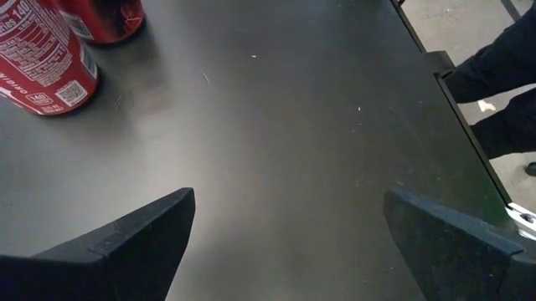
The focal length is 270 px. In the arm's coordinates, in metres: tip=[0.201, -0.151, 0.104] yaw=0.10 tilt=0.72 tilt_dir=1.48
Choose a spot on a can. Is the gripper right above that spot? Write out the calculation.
Can: pixel (48, 72)
Where the gripper would land: (261, 226)
Error right in the image ≈ -0.147 m
Error up in the image ≈ 0.093 m
Image right, in the arm's axes = (cos(yaw), sin(yaw)) = (cos(0.10), sin(0.10)) = (0.995, 0.100)
Image up, in the arm's axes = (-sin(yaw), cos(yaw)) = (-0.100, 0.995)
Move = error right × image right + error up × image up = -0.147 × (0.995, 0.100) + 0.093 × (-0.100, 0.995) = (-0.156, 0.078) m
Target = tip + move = (0.201, -0.151) + (-0.156, 0.078) = (0.045, -0.073) m
Distance to move = √((-0.156)² + 0.078²) = 0.174 m
Lined up (within 0.02 m)? 0.174 ≥ 0.02, so no
